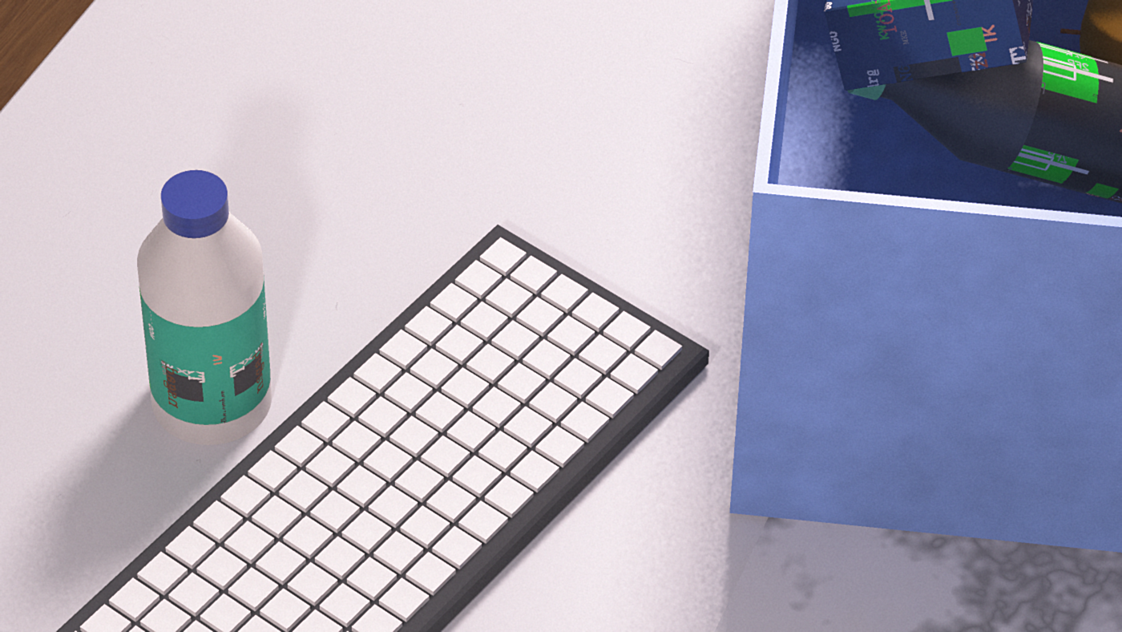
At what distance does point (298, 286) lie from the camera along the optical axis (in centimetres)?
190.3

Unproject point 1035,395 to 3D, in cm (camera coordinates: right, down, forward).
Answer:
(21.0, 3.5, 172.4)

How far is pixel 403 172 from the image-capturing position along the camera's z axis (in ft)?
6.410

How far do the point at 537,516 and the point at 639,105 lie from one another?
28.1 cm

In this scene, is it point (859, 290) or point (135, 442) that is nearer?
point (859, 290)

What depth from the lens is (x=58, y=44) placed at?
79.12 inches

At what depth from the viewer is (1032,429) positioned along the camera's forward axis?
1742 mm

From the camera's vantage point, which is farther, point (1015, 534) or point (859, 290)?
point (1015, 534)

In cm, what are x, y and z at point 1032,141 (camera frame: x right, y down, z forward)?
(22.6, -8.3, 186.4)

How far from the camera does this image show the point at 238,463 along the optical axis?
181.5 centimetres

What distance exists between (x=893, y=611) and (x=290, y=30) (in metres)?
0.473

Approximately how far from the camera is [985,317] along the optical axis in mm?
1689

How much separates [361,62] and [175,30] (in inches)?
3.89

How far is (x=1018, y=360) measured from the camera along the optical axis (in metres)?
1.708

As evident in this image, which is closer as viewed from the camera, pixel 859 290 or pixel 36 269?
pixel 859 290

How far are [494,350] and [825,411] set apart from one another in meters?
0.186

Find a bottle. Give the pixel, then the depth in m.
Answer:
(204, 315), 1.767 m

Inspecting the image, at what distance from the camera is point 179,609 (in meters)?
1.753
